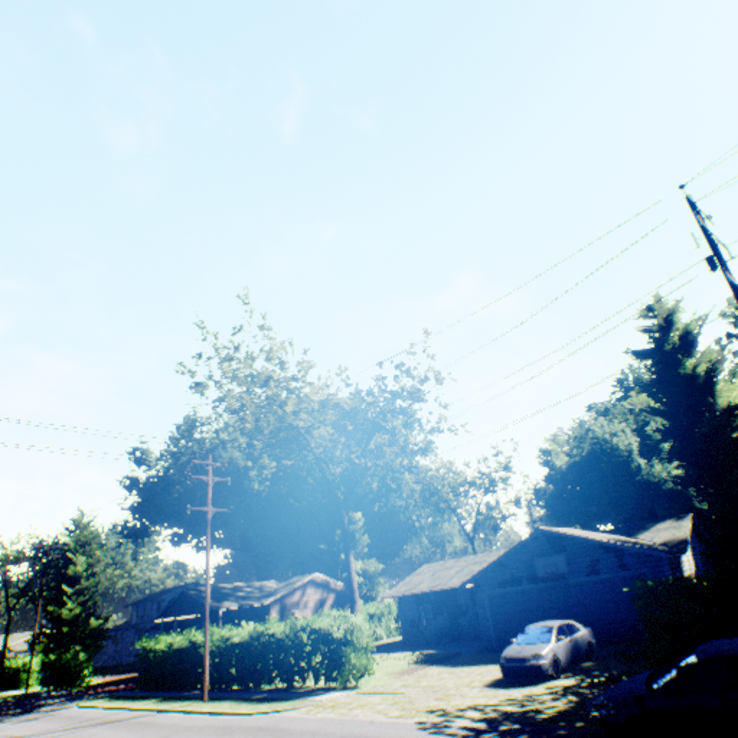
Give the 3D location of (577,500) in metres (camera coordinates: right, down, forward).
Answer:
(26.62, 17.17, 56.24)

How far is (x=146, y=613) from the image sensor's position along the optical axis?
71.1 m

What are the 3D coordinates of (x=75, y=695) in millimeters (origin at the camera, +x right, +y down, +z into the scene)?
(-20565, 23189, 31748)

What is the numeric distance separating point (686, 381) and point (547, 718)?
32825 mm

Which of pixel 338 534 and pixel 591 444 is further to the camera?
pixel 338 534

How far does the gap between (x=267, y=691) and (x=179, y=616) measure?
27.1 m

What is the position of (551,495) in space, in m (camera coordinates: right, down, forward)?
(24.72, 17.43, 59.86)

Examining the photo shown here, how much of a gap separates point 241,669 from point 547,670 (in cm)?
1569

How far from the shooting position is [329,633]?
776 inches

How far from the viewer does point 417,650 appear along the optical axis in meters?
28.3

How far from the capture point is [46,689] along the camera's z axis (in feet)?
133

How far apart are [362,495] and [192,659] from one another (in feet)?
149

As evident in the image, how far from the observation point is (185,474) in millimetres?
67897

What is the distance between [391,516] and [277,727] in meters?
59.5

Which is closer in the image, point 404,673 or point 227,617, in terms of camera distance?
point 404,673

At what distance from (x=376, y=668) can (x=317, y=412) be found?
20.2 m

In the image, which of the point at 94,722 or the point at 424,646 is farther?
the point at 424,646

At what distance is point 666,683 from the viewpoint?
25.7 ft

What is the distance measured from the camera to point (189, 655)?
2661cm

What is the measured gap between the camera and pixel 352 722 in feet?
43.1

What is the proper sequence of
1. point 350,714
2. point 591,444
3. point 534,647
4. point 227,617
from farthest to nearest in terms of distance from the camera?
point 591,444 → point 227,617 → point 534,647 → point 350,714

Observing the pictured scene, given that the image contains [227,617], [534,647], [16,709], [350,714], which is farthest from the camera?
[227,617]

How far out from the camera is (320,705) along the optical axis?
53.0 feet
